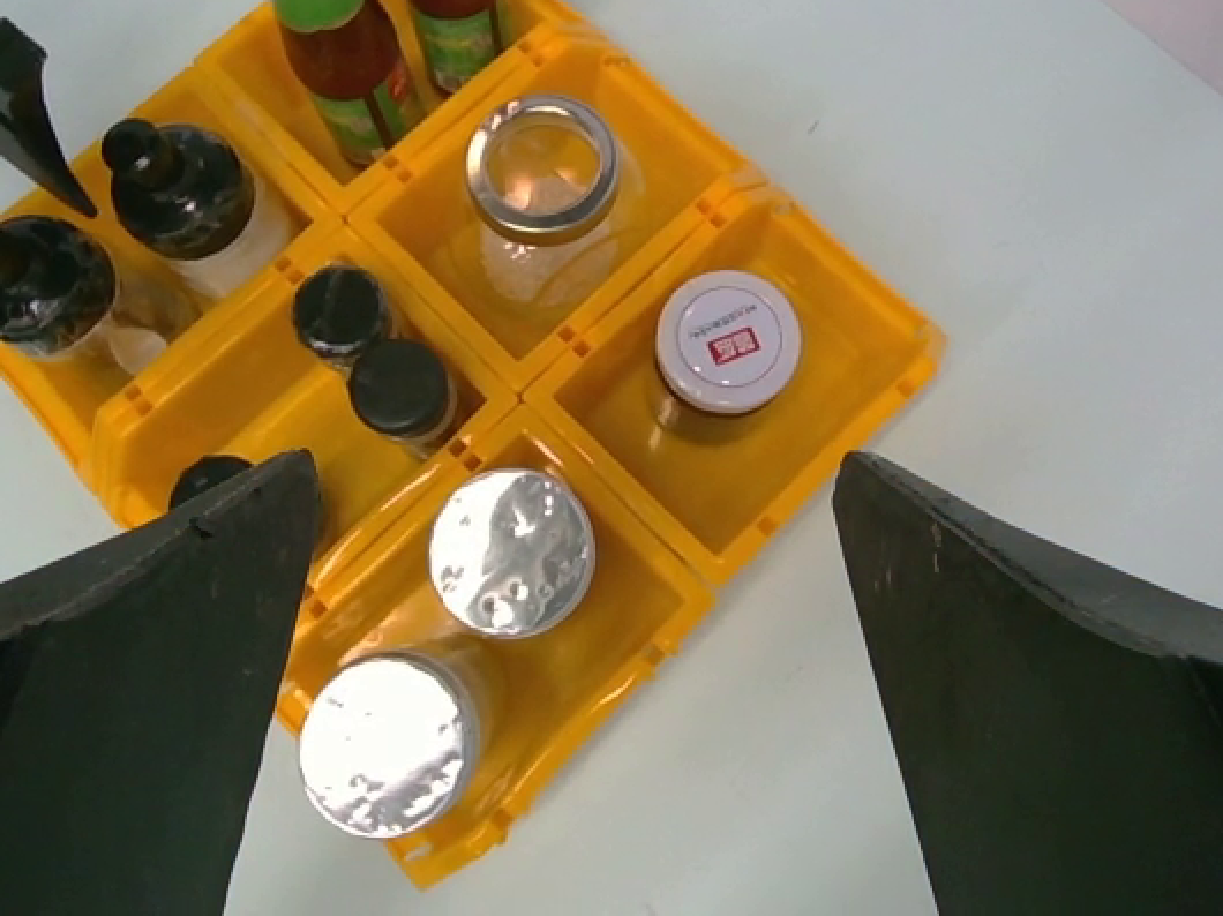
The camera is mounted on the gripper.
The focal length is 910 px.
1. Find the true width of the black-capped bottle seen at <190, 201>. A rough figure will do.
6 cm.
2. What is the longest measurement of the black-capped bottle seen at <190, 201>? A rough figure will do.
9 cm.
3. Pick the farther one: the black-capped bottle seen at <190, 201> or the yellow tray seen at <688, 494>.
The yellow tray.
